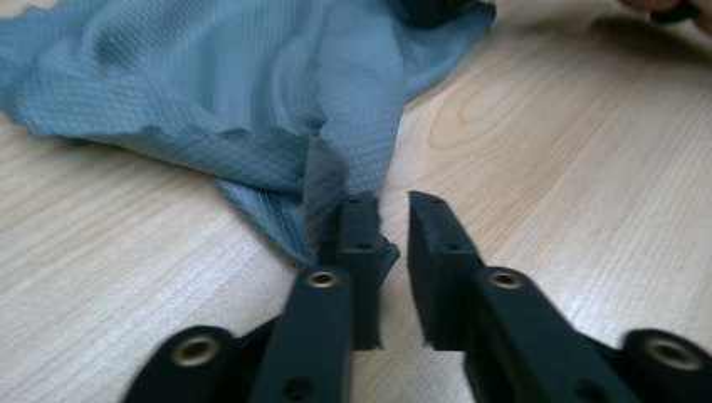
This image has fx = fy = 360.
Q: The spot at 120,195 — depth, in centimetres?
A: The camera is 13.0 centimetres from the spot at 120,195.
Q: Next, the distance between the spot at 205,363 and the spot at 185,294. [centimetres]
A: Somewhere around 6.6 centimetres.
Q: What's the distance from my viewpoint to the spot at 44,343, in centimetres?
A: Depth: 10.5 centimetres.
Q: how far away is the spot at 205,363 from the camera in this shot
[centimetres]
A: Around 5.6 centimetres.
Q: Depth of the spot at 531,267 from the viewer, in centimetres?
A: Roughly 12.8 centimetres.
